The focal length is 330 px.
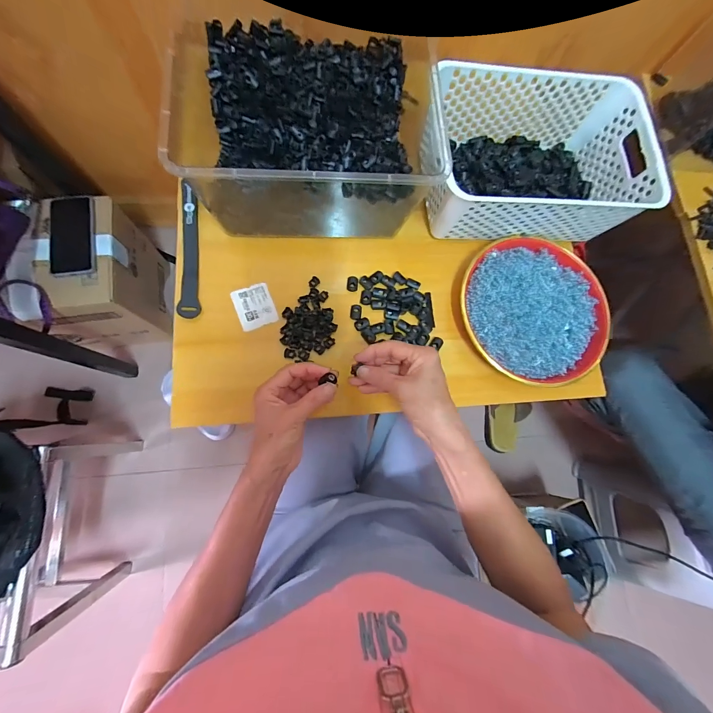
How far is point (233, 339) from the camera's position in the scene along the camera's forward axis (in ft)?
1.462

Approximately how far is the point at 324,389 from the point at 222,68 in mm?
453

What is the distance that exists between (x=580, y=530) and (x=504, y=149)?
0.777 meters

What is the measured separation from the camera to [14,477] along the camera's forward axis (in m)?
0.526

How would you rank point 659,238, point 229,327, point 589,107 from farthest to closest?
1. point 659,238
2. point 589,107
3. point 229,327

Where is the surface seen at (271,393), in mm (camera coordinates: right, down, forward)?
(-88, 39, 342)

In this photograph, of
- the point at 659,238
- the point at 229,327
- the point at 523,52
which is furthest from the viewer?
the point at 659,238

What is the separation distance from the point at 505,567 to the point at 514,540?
0.100 feet

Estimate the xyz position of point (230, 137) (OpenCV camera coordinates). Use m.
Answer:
(-0.177, -0.306, 0.462)

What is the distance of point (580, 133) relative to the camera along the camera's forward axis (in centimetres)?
53.2

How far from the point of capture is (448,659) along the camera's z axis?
203mm

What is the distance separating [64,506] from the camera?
29.37 inches

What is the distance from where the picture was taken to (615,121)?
1.617 ft

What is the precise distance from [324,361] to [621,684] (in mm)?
370

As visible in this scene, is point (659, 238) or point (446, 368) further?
point (659, 238)

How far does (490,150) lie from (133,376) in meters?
0.961

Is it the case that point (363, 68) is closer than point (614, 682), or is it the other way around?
point (614, 682)

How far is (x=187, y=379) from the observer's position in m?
0.416

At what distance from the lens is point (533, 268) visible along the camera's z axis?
1.587ft

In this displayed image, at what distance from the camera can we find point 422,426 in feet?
1.061

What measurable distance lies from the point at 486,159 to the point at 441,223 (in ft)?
0.488

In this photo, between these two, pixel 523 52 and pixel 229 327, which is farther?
pixel 523 52

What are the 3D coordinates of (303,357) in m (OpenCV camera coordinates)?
(-0.070, 0.001, 0.437)
